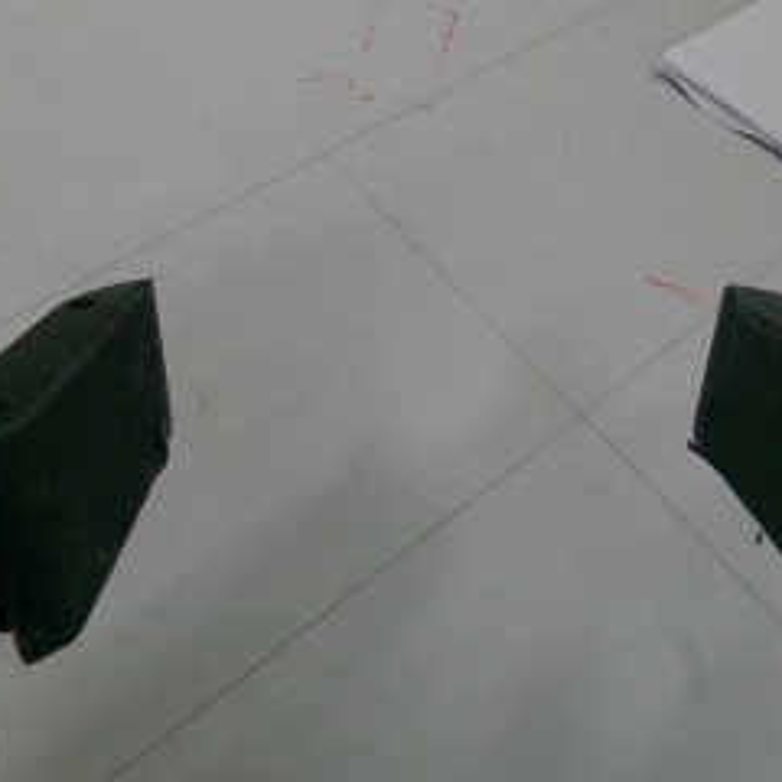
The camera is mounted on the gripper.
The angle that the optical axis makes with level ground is 63 degrees.
